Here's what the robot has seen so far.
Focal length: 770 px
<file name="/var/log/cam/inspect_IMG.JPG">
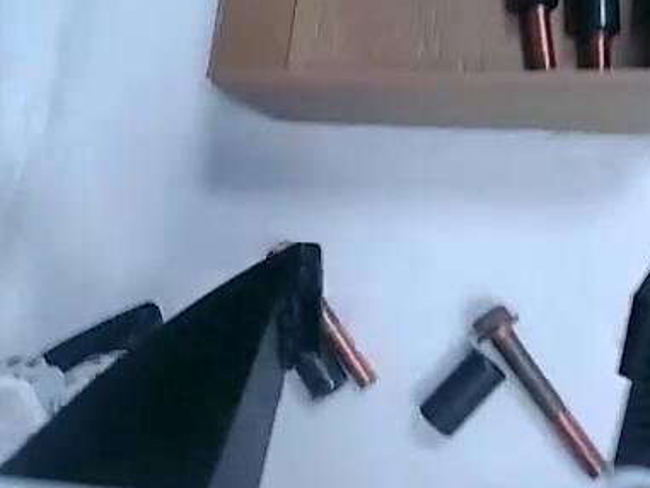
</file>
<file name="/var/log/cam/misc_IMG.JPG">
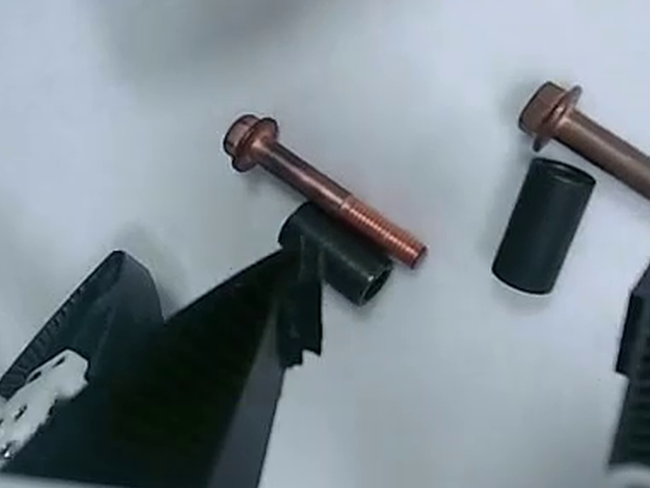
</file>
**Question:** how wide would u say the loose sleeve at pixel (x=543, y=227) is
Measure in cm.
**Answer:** 1.7

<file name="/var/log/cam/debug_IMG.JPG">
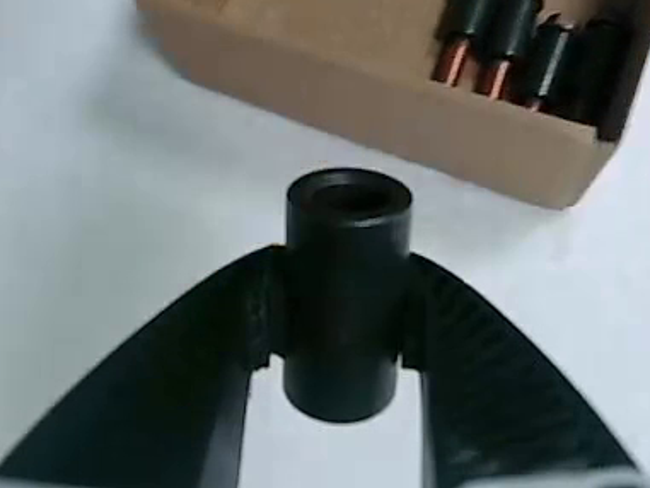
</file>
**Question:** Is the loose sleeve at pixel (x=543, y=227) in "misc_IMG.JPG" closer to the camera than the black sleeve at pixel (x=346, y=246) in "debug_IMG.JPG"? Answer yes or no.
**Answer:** no

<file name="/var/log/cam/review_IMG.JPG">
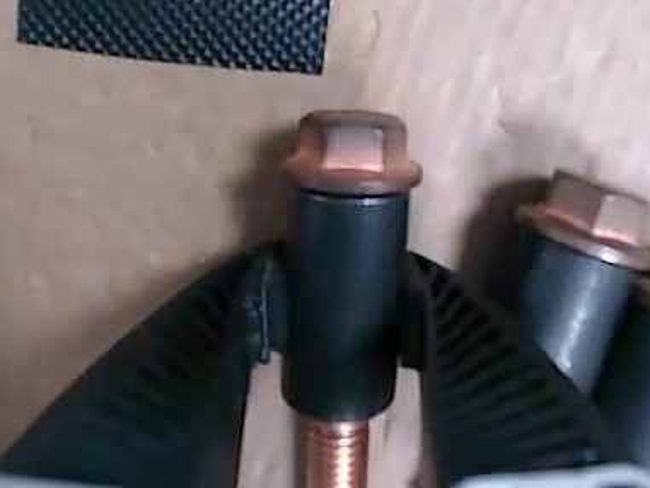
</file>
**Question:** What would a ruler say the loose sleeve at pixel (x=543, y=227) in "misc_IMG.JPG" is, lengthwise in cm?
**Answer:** 3.6

